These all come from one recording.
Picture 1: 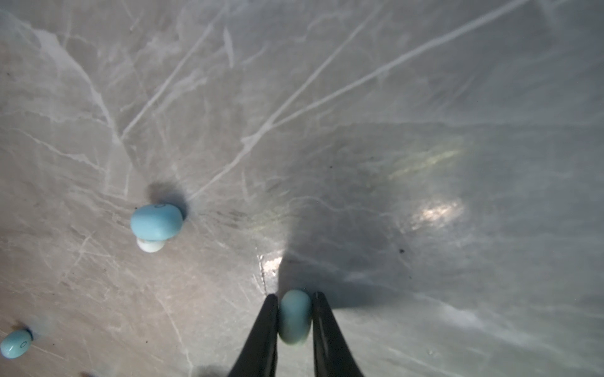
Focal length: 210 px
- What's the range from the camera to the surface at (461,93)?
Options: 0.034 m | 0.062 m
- 0.062 m
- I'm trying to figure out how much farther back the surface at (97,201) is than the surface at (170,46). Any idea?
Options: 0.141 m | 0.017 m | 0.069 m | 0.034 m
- 0.034 m
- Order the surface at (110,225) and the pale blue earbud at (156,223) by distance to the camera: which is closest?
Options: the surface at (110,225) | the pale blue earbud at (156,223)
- the pale blue earbud at (156,223)
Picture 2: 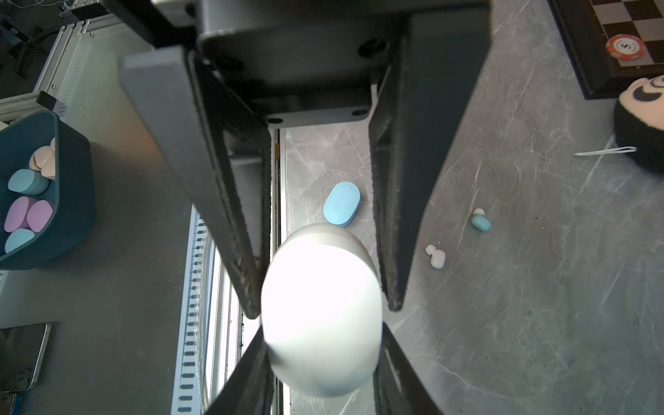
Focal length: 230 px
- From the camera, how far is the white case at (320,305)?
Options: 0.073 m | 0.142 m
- 0.073 m
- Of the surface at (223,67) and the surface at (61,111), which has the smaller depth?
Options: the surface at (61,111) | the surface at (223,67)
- the surface at (223,67)
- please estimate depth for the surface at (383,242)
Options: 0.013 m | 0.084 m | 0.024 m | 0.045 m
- 0.084 m
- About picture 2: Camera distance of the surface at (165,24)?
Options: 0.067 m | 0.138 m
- 0.067 m
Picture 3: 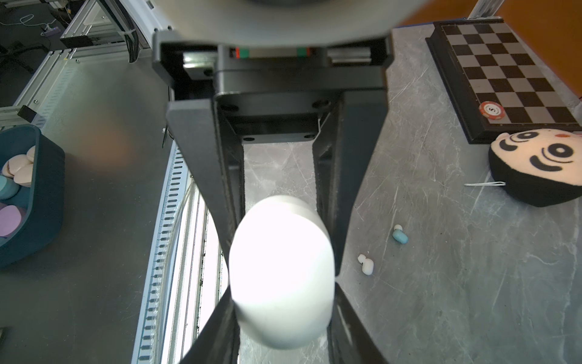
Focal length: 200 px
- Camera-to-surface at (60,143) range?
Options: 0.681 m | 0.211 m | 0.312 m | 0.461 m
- 0.461 m
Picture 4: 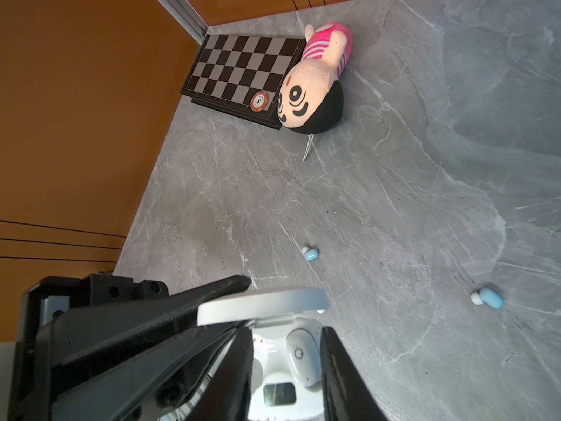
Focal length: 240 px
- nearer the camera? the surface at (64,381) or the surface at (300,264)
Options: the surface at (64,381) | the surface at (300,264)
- the surface at (64,381)
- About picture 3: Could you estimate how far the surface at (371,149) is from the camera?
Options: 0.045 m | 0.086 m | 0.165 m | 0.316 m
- 0.086 m
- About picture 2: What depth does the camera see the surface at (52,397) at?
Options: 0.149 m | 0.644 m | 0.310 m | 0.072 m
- 0.310 m
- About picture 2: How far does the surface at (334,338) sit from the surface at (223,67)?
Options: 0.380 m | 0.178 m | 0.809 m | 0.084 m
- 0.084 m
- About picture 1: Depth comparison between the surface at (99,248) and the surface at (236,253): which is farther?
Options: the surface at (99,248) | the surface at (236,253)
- the surface at (99,248)
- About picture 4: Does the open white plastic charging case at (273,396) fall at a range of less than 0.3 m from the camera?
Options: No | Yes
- Yes
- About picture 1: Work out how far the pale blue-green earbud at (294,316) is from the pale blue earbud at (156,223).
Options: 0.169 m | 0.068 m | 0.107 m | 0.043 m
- 0.068 m
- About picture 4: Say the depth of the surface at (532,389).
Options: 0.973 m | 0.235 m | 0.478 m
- 0.235 m
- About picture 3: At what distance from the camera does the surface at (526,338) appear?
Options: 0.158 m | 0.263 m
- 0.263 m
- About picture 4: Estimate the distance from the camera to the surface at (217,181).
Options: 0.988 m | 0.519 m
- 0.519 m
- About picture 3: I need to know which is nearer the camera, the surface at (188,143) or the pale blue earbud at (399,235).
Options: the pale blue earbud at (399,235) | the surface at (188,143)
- the surface at (188,143)
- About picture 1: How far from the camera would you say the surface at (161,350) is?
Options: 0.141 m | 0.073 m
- 0.141 m
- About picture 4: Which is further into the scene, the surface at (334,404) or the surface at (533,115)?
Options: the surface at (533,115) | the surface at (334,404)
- the surface at (533,115)
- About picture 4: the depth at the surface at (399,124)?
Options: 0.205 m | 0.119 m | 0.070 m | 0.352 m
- 0.352 m
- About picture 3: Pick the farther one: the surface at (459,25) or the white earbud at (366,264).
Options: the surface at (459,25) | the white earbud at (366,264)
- the surface at (459,25)
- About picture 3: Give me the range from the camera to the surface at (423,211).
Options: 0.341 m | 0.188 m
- 0.341 m
